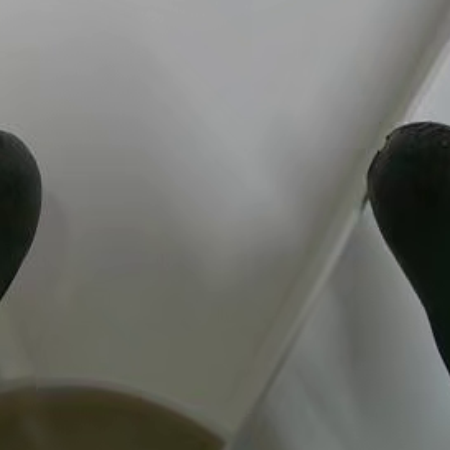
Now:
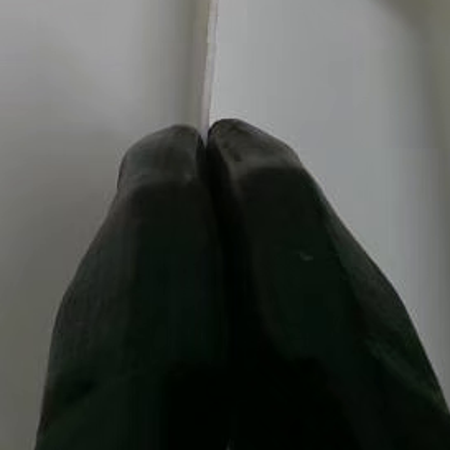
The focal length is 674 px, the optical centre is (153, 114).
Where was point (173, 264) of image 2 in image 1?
on the gripper
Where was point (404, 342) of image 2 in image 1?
on the gripper
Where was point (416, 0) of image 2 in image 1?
out of view
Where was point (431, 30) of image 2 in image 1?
out of view
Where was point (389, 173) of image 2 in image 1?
out of view
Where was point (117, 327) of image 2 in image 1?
on the gripper
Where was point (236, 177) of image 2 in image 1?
on the gripper
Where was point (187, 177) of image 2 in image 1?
on the gripper
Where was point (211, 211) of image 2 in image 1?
on the gripper
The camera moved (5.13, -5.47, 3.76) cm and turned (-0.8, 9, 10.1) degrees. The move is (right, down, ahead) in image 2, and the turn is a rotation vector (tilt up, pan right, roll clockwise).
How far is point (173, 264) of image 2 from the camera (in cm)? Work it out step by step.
Match in image 1: it moves with the camera, so can't triangulate
Estimated depth ≈ 6.2 cm
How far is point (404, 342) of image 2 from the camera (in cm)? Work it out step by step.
Match in image 1: it moves with the camera, so can't triangulate
Estimated depth ≈ 5.9 cm
